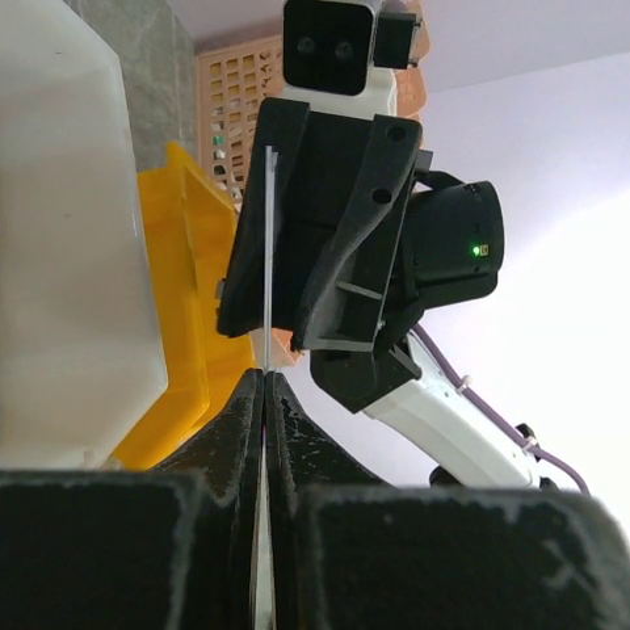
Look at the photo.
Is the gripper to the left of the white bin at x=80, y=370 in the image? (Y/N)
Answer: N
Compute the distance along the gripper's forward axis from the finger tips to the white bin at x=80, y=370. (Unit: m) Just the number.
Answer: 0.036
